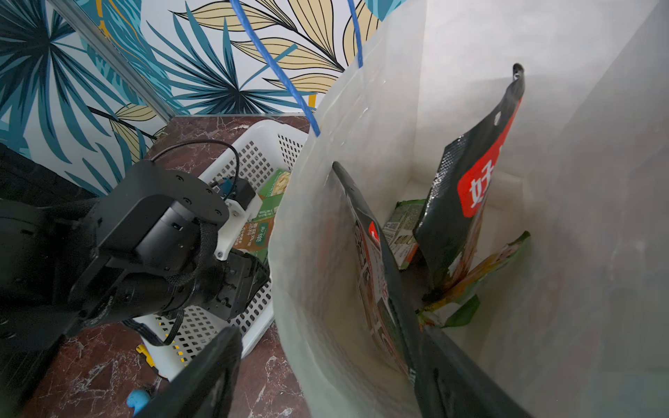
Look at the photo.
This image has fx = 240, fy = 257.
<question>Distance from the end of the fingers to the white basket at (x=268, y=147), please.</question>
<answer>approximately 0.432m</answer>
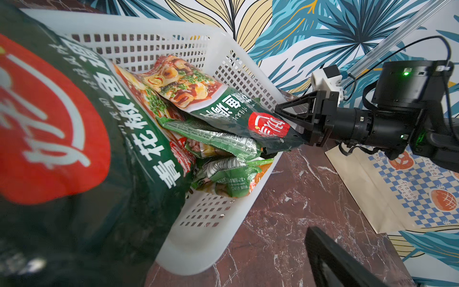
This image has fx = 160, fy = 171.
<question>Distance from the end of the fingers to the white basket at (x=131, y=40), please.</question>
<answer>approximately 0.259m</answer>
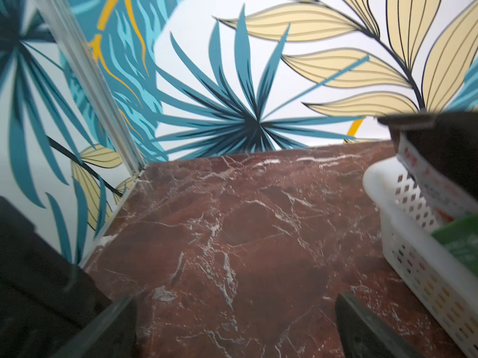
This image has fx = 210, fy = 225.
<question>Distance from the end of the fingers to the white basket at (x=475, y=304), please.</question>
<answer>approximately 0.140m</answer>
